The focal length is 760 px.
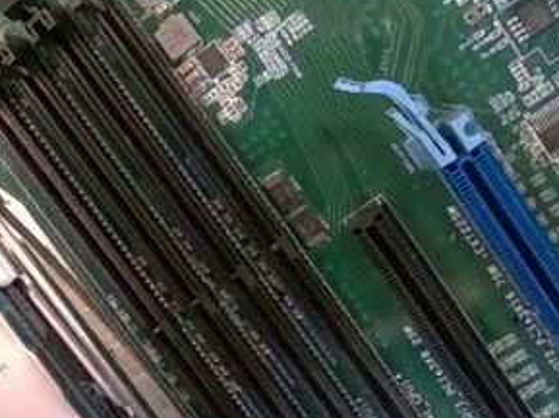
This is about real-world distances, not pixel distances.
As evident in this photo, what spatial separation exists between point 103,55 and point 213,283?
0.170 ft

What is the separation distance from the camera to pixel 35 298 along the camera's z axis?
16.1cm

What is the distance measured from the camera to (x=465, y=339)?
15.4cm

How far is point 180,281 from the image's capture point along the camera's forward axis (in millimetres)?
161

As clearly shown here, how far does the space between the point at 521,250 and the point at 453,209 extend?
1.6 cm

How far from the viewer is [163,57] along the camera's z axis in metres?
0.158

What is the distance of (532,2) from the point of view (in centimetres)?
15.5

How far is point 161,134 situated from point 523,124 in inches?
2.79

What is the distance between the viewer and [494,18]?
6.14 inches

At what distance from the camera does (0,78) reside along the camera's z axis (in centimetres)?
15.4

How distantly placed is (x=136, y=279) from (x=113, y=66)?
44 mm

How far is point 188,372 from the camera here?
0.163m

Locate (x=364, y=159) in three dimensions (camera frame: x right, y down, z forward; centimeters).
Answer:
(1.7, -1.0, 16.0)

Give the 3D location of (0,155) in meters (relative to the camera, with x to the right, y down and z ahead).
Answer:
(-0.061, -0.012, 0.162)

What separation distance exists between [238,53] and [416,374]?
0.252 feet

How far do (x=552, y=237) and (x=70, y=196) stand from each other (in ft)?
0.320

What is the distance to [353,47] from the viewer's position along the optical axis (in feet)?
0.515

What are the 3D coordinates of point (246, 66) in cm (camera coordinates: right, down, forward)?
(-0.7, -2.8, 15.8)
